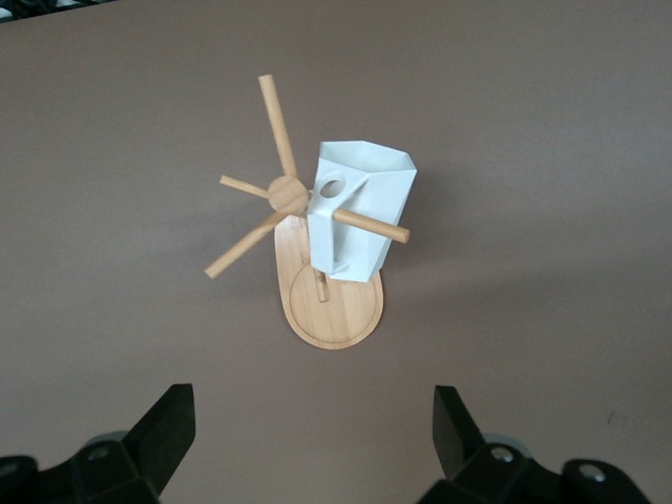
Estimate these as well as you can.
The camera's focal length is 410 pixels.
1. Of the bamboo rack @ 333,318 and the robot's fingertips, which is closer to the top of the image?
the bamboo rack @ 333,318
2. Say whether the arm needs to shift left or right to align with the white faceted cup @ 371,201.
right
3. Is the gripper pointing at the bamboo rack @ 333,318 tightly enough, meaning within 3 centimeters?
no
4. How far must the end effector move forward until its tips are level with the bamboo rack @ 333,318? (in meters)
roughly 0.390 meters
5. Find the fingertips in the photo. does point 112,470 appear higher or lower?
lower
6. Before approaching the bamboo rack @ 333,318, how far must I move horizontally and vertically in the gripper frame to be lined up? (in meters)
right: 0.001 meters, down: 0.057 meters
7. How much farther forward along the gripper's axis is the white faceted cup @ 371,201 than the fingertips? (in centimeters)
roughly 14.8 centimeters
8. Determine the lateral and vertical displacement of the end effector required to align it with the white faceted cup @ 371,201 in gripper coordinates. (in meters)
right: 0.034 meters, up: 0.091 meters
